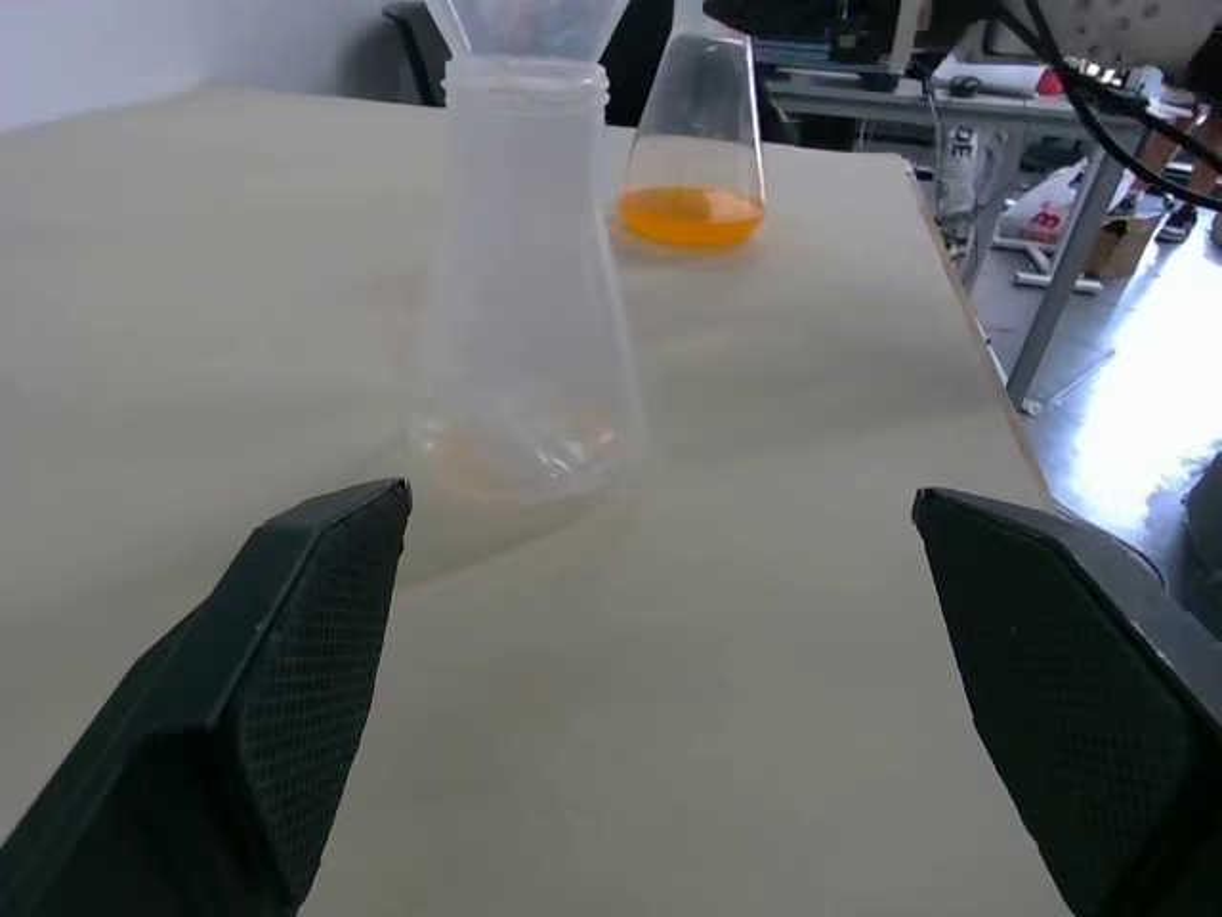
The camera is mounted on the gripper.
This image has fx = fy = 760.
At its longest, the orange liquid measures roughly 8 cm.
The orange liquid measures 3 cm across.
